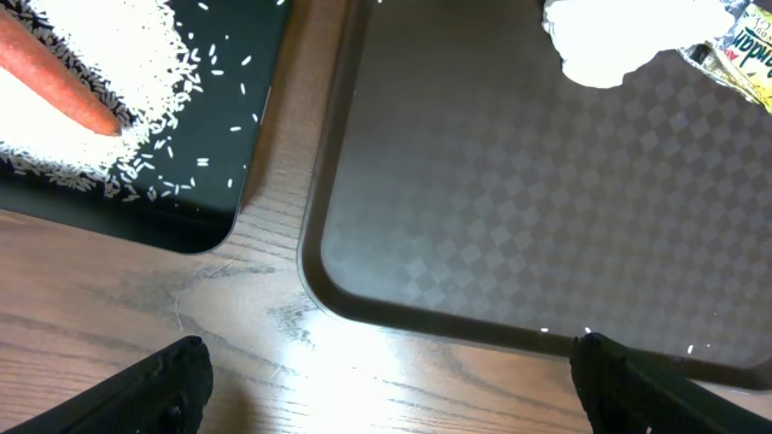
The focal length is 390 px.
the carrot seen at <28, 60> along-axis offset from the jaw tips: 15 cm
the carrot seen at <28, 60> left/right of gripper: Left
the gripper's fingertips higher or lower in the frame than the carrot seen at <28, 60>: Lower
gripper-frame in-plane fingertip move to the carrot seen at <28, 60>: Left: 19 cm, then up: 6 cm
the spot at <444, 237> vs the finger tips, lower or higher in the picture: Higher
